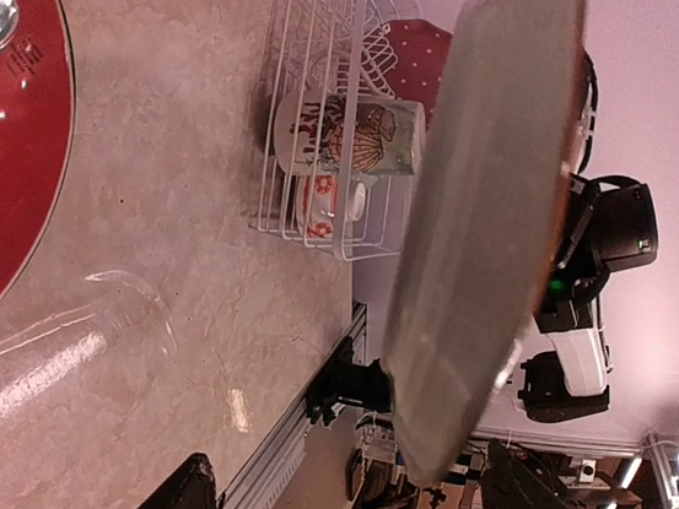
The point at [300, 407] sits 0.644 m from the camera.
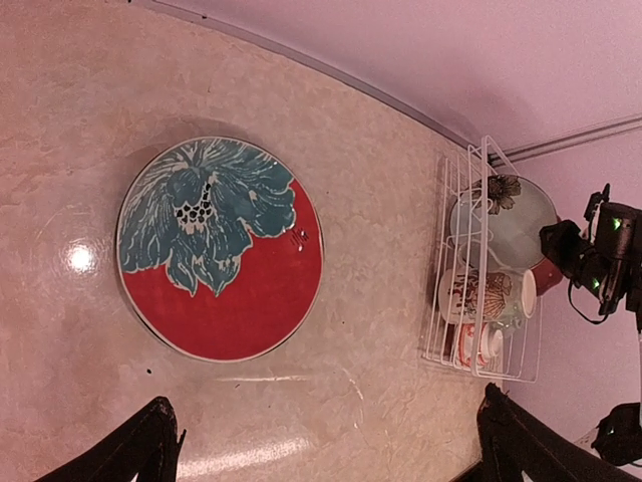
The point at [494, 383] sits 0.703 m from the camera.
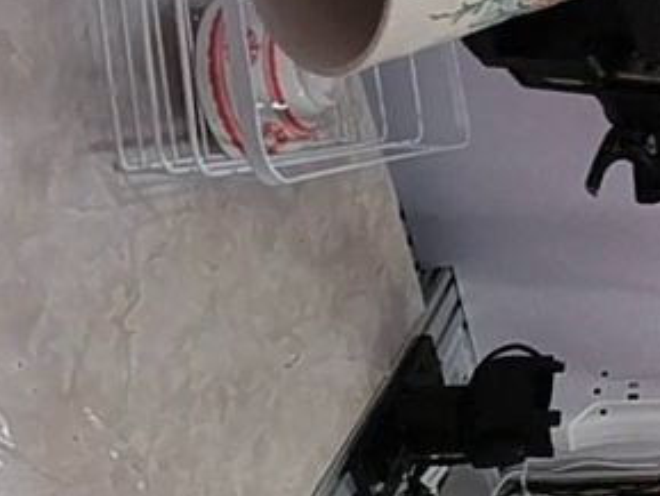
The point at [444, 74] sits 0.755 m from the camera.
